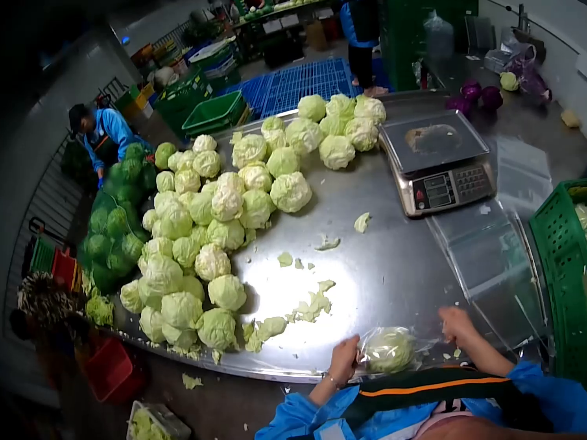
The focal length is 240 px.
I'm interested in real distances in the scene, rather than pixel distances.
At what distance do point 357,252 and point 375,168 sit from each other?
1.130 feet

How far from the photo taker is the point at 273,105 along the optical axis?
286.4 centimetres

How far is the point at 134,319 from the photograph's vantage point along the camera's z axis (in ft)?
2.998

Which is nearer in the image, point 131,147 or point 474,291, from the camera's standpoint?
point 474,291

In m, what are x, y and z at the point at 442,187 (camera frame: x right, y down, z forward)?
(0.454, -0.097, 0.636)

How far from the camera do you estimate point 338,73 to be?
2.845m

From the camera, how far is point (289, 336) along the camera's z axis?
0.659m

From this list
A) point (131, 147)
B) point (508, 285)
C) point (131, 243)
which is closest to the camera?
point (508, 285)

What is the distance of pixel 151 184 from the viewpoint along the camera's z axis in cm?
128.7

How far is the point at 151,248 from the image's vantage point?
73.3 centimetres

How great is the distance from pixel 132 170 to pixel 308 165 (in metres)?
1.021

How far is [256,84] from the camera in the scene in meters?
3.355

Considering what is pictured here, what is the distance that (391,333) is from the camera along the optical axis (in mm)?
482

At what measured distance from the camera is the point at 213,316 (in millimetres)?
648

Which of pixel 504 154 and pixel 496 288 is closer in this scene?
pixel 496 288

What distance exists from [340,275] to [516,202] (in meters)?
0.668

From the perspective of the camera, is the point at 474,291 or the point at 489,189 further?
the point at 489,189

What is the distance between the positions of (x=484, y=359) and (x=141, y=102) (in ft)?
27.572

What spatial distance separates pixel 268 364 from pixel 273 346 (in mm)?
61

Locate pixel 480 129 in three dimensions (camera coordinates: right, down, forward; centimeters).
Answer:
(81.5, -40.0, 77.7)

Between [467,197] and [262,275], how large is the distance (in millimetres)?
721

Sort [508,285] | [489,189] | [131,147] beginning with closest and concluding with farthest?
1. [508,285]
2. [489,189]
3. [131,147]

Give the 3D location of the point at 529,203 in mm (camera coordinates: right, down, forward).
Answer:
(812, -45, 540)
